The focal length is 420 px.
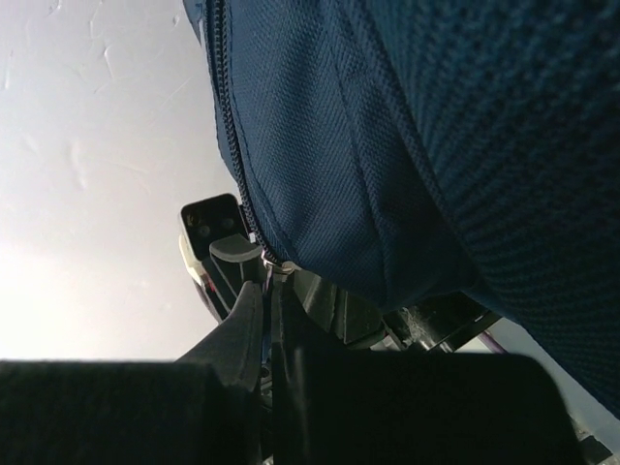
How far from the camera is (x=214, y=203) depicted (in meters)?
0.295

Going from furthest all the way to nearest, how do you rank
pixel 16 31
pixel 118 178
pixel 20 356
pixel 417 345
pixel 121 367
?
pixel 20 356, pixel 118 178, pixel 16 31, pixel 417 345, pixel 121 367

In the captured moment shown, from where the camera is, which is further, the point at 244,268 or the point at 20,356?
the point at 20,356

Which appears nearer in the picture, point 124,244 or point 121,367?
point 121,367

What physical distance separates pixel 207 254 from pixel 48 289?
37.9 centimetres

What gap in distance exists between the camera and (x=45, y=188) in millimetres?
469

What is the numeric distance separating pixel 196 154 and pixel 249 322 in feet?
1.471

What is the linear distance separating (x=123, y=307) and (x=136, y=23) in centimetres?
37.0

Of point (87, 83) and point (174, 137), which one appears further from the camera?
point (174, 137)

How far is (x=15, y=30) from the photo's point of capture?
390mm

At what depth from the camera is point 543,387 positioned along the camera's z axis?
1.36 inches

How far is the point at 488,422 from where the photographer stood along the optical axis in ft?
0.105

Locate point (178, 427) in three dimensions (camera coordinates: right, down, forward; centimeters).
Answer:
(-1.0, 1.4, 3.0)

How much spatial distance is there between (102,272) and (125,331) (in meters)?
0.109

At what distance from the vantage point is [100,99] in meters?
0.446

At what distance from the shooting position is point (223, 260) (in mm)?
239

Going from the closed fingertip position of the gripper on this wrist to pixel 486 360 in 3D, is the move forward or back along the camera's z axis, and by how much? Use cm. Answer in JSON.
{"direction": "back", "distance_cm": 11.2}

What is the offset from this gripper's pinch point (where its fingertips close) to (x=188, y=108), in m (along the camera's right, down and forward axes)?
(-0.123, -0.165, 0.337)

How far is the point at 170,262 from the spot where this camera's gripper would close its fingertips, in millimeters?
457

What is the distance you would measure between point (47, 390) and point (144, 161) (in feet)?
1.668

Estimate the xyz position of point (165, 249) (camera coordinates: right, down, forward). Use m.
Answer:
(-0.199, 0.023, 0.559)

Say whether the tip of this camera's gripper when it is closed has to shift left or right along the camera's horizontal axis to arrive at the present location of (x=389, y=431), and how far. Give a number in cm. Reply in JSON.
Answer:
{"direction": "right", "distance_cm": 2.7}

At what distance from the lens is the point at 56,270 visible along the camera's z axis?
51.9 centimetres

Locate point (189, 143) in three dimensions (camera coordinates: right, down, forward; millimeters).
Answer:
(-148, -109, 504)

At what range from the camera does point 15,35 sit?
1.284 ft

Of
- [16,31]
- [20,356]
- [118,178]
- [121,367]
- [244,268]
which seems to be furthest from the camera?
[20,356]

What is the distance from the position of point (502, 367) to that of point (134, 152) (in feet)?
1.692
